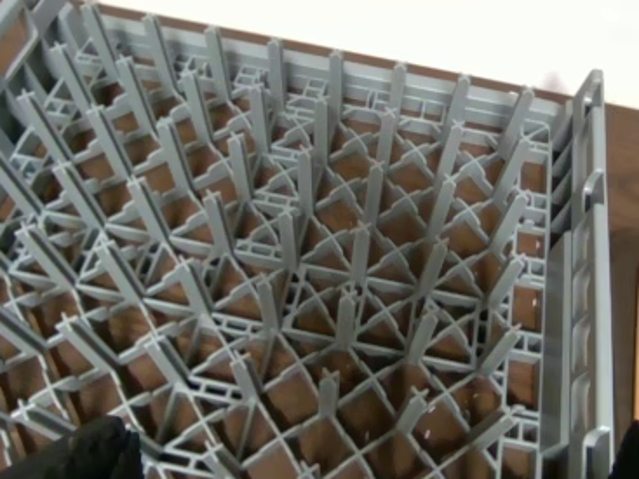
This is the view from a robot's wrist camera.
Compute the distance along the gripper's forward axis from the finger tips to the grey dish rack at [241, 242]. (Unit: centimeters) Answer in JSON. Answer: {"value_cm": 34.2}
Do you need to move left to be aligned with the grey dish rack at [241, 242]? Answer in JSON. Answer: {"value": true}
